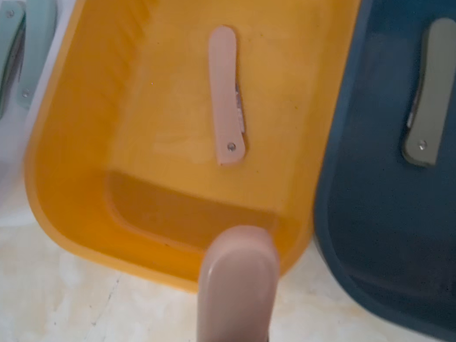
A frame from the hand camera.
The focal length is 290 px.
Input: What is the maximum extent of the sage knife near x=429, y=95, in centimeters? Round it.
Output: roughly 11 centimeters
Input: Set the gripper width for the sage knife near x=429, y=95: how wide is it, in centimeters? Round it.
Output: roughly 2 centimeters
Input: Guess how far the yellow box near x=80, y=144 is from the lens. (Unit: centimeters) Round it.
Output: roughly 20 centimeters
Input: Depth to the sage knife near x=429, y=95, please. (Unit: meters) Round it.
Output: roughly 0.21 meters
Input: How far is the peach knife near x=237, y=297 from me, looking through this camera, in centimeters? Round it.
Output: roughly 9 centimeters
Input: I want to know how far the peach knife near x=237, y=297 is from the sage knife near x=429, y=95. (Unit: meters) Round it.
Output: roughly 0.21 meters
